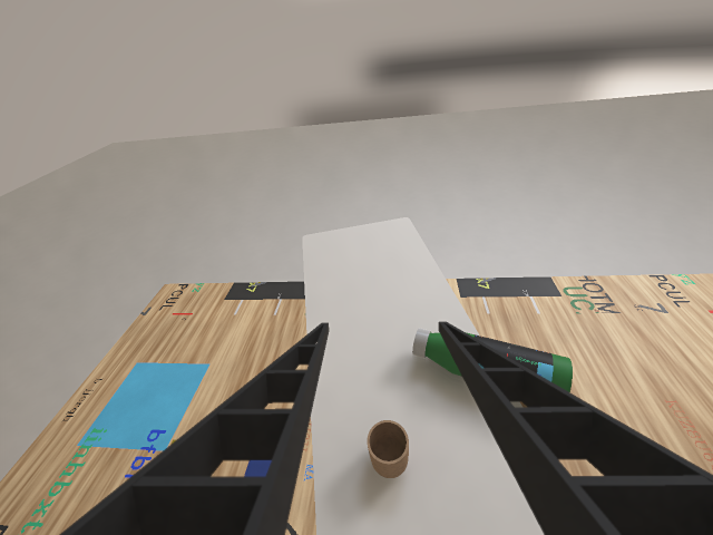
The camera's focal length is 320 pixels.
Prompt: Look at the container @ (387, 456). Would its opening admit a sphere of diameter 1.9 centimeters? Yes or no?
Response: Yes

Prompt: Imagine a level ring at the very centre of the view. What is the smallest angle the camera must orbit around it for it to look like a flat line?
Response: Around 38 degrees

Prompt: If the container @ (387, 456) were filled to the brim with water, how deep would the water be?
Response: Around 2.8 centimeters

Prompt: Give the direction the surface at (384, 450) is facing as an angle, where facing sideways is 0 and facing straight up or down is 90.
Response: Around 90 degrees

